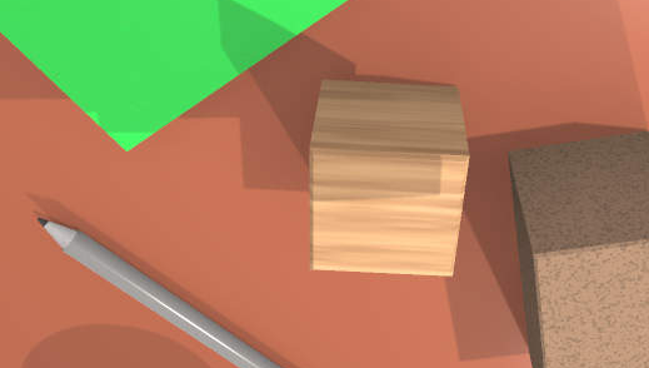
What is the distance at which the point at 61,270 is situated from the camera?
267 millimetres

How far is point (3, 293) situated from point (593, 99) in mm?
218

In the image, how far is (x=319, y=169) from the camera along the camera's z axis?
0.18m

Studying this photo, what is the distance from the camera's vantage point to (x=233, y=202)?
9.60 inches

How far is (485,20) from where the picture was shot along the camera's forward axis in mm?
200

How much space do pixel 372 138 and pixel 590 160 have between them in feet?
0.23

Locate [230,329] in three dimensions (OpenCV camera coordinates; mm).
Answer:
(-35, 55, 278)

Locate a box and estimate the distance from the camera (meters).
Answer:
[607,289], 0.186 meters

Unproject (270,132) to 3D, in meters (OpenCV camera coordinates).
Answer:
(-0.017, -0.016, 0.227)

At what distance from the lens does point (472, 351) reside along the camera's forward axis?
0.28 meters

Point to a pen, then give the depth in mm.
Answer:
(188, 319), 266 mm

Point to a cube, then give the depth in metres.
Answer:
[387, 178], 0.185 metres

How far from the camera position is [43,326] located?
11.19 inches

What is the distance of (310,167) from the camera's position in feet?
0.61

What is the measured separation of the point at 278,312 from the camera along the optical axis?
0.27 meters
